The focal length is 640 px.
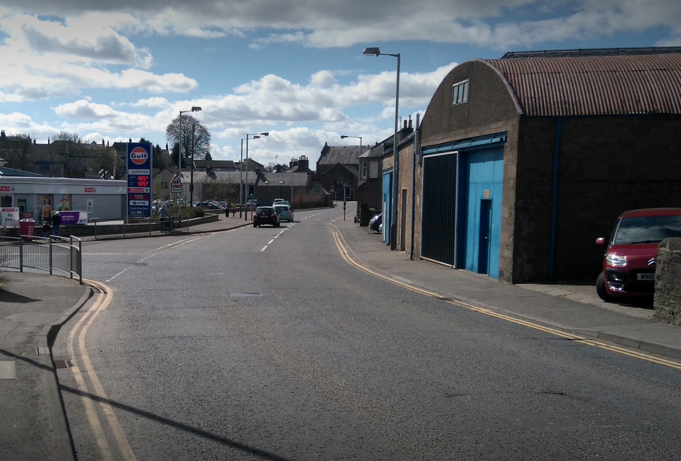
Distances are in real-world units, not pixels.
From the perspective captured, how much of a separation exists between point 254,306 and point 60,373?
5.49m

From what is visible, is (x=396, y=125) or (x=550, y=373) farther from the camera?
(x=396, y=125)

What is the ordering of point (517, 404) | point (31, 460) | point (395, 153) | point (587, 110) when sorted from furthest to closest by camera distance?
point (395, 153), point (587, 110), point (517, 404), point (31, 460)

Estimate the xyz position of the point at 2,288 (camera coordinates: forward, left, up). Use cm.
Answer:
(1406, 742, -128)

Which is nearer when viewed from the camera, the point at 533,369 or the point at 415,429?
the point at 415,429

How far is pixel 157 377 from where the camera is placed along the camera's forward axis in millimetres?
7551

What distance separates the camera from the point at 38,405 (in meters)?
6.32

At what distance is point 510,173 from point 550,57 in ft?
21.9

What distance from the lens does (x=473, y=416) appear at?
241 inches

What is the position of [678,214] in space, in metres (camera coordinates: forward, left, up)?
(13.85, -7.38, 0.35)

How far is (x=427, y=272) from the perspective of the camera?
20476mm

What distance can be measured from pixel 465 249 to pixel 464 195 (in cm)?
181

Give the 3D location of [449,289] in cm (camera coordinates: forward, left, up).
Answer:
(1638, -281, -152)

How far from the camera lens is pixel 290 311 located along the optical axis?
12448 mm

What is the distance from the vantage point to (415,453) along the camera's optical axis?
17.0 ft

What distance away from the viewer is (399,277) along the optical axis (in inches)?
754

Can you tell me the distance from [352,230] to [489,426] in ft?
135

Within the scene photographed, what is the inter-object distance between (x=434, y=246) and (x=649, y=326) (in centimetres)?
1298

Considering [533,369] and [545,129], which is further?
[545,129]

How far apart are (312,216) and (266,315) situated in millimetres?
64179

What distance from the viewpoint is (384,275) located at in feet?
65.5

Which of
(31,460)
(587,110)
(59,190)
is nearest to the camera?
(31,460)

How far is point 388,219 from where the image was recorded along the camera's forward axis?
35.1 m
